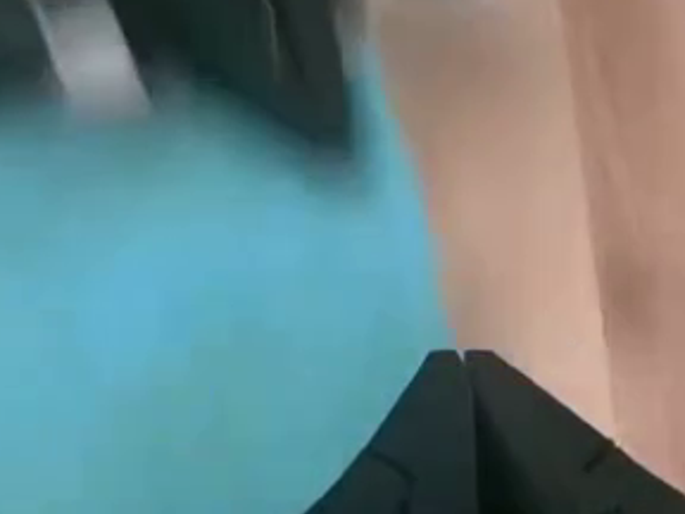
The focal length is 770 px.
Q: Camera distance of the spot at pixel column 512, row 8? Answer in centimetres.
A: 26.0 cm
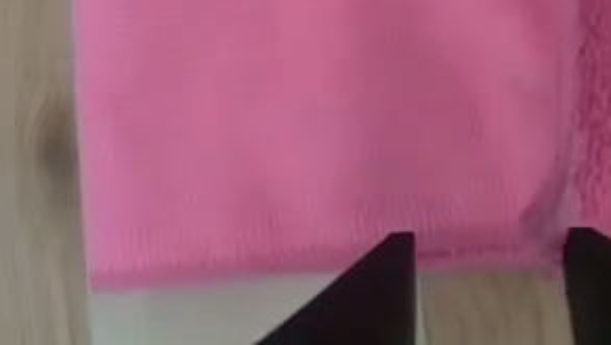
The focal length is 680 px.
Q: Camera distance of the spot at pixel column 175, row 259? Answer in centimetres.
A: 16.8 cm
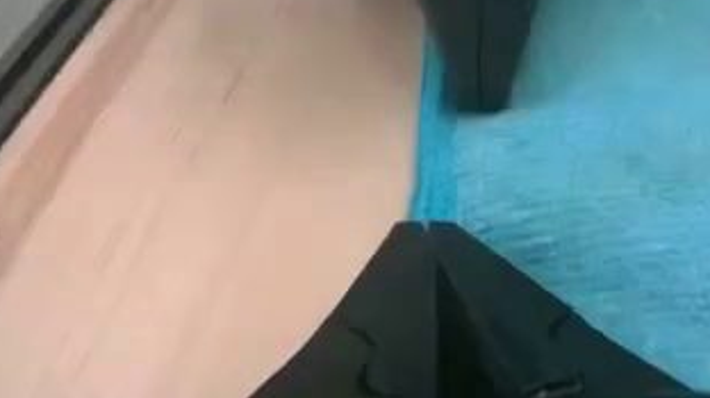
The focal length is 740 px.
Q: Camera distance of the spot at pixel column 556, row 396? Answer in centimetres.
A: 6.1 cm
